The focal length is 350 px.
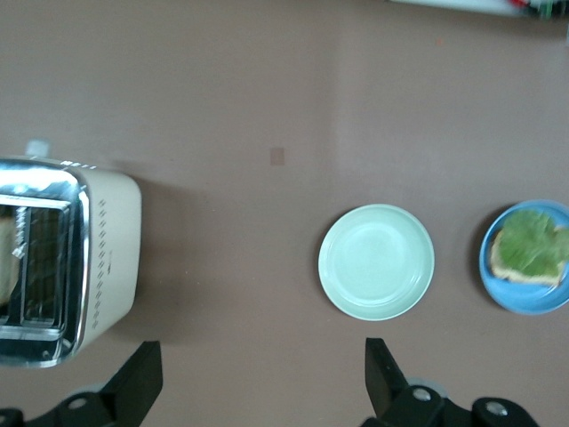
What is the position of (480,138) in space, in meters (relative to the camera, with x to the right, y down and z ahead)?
(0.339, -0.139, 0.601)

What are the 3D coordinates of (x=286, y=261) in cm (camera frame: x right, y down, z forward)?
(-0.1, 7.5, 59.6)

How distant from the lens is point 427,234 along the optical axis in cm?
58.3

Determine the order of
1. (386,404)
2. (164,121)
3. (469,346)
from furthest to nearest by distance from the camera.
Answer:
(469,346) > (164,121) > (386,404)

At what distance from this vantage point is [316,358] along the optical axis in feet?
1.994

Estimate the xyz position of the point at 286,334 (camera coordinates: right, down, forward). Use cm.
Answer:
(-0.1, 20.4, 60.3)

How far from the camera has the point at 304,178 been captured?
1.934 feet

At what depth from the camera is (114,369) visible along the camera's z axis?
1.939 ft

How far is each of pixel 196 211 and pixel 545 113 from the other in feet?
2.081

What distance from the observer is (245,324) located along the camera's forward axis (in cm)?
59.8

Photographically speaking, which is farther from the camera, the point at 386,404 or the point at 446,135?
the point at 446,135

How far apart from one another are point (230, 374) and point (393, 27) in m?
0.664

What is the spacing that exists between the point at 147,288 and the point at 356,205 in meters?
0.388

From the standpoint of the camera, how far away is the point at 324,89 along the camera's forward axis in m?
0.583

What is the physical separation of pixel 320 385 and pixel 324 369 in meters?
0.030

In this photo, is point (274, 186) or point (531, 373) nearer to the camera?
point (274, 186)

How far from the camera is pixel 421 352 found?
0.616 meters

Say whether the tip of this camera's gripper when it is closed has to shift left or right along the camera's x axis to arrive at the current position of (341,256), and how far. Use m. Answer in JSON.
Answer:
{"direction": "right", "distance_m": 0.104}

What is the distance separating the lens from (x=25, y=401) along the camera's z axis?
0.585m

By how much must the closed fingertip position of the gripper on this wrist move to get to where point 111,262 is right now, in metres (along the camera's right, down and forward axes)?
(-0.227, -0.001, 0.297)

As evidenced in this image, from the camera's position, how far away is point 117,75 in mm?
566

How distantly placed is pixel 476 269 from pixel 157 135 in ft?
1.977

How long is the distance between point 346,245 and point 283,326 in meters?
0.178

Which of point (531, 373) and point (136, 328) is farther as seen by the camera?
point (531, 373)

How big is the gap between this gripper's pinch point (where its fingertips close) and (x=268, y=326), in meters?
0.455

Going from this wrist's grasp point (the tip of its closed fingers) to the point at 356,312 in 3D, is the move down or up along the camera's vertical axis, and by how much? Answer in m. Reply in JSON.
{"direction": "down", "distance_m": 0.101}

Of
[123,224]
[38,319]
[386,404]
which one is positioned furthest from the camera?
[123,224]
